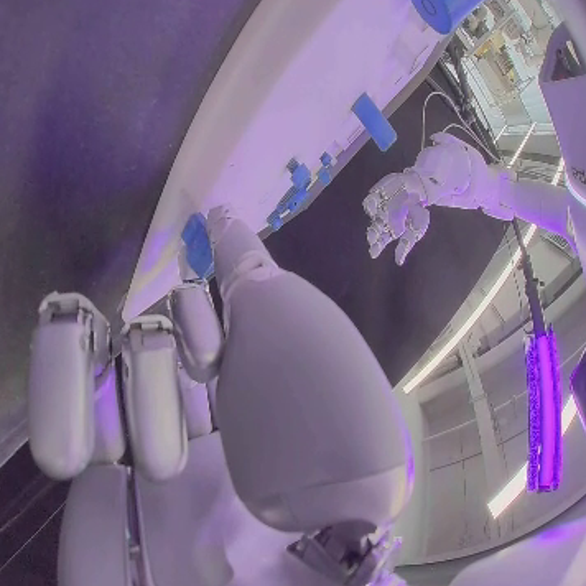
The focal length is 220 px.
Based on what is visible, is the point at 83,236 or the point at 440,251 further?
the point at 440,251

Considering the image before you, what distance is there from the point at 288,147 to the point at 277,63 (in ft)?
0.213

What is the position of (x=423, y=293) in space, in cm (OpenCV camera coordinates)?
(80.2, 0.2, 125.2)

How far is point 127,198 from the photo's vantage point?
0.210ft

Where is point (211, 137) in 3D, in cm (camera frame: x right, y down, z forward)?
(-2.7, -4.5, 6.8)

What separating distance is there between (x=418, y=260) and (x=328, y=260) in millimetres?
551

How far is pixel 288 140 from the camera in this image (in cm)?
11.0

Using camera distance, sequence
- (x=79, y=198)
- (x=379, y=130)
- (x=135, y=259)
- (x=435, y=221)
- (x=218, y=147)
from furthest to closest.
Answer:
(x=435, y=221)
(x=379, y=130)
(x=135, y=259)
(x=218, y=147)
(x=79, y=198)

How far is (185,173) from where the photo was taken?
0.247 ft

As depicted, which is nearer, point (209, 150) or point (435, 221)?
point (209, 150)

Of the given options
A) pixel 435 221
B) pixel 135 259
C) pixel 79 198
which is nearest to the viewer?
pixel 79 198

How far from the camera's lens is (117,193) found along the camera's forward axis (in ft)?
0.189

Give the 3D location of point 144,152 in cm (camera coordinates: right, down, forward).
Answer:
(-4.7, -3.8, 5.6)

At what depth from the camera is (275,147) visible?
103 millimetres

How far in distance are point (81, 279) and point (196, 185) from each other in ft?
0.205

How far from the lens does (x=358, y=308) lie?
4.137ft

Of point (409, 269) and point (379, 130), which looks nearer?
point (379, 130)

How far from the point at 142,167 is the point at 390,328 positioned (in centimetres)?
141.7

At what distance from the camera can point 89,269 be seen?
6.9 cm

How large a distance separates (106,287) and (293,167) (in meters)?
0.128

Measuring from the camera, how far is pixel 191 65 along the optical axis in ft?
0.149

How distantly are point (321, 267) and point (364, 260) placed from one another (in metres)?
0.239

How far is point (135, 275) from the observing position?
0.360ft
